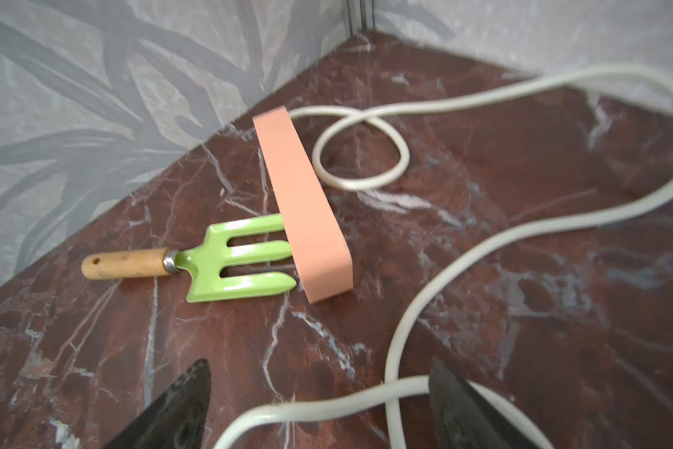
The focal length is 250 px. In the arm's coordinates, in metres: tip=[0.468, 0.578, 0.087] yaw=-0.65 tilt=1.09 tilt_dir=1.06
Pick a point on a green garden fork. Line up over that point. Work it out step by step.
Green garden fork: pixel (212, 256)
Going straight down, the gripper lands at: (348, 386)
Offset right in the image ≈ -0.110 m
Offset up in the image ≈ 0.091 m
Image right, in the arm's axes = (cos(yaw), sin(yaw)) = (cos(-0.65), sin(-0.65)) = (0.796, -0.605)
Image up, in the arm's axes = (-sin(yaw), cos(yaw)) = (0.605, 0.796)
Move = offset right × image right + offset up × image up = -0.110 × (0.796, -0.605) + 0.091 × (0.605, 0.796) = (-0.033, 0.139) m
New position = tip + move = (0.468, 0.578) + (-0.033, 0.139) = (0.435, 0.717) m
Length of the move = √((-0.033)² + 0.139²) = 0.143 m
Lined up before the move (within 0.02 m)? 0.143 ≥ 0.02, so no
